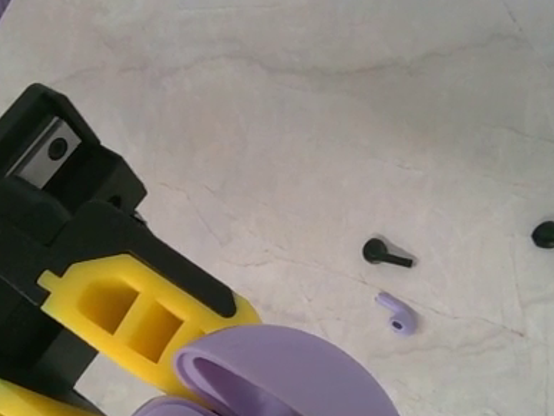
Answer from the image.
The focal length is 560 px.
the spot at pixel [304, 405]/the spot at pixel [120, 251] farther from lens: the spot at pixel [120, 251]
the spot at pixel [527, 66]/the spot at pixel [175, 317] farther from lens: the spot at pixel [527, 66]
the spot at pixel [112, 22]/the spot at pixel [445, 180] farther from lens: the spot at pixel [112, 22]
